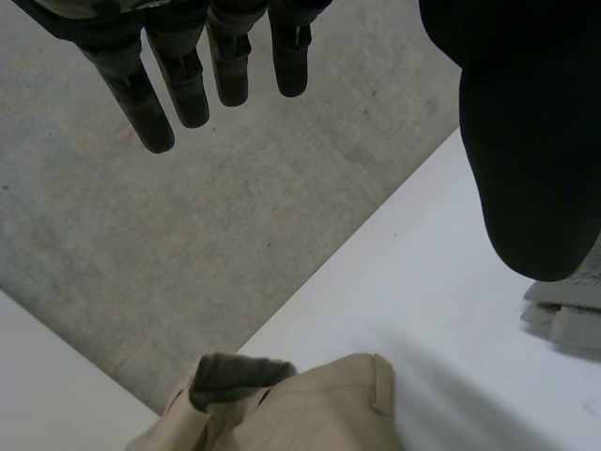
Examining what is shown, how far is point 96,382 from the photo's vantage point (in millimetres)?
600

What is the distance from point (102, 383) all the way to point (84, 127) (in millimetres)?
425

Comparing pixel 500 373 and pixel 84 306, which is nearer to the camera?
pixel 500 373

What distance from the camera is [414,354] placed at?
1.086 feet

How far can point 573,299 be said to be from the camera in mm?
232

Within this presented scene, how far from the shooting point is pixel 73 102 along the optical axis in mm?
591

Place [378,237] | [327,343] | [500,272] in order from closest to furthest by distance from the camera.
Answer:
1. [500,272]
2. [327,343]
3. [378,237]

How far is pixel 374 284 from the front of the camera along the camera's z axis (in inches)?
19.22

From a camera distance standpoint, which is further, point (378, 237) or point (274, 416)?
point (378, 237)

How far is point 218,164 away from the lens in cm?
65.1

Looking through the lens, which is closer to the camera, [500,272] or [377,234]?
[500,272]

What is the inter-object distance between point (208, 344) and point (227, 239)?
0.197 meters

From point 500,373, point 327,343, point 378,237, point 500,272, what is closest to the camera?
point 500,373

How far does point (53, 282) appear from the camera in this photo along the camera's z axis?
609 millimetres

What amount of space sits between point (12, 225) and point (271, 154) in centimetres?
43.9

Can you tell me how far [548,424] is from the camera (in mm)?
210

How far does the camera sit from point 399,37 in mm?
704

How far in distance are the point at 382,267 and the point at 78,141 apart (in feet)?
1.715

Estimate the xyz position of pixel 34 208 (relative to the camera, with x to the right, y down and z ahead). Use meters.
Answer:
(-0.433, -0.033, 0.592)

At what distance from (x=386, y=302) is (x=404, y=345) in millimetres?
87

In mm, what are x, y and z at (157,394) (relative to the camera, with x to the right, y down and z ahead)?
(-261, 300, 663)

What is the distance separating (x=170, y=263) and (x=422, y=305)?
446 millimetres

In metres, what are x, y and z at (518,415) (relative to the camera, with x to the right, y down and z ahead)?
(0.134, 0.115, 0.225)
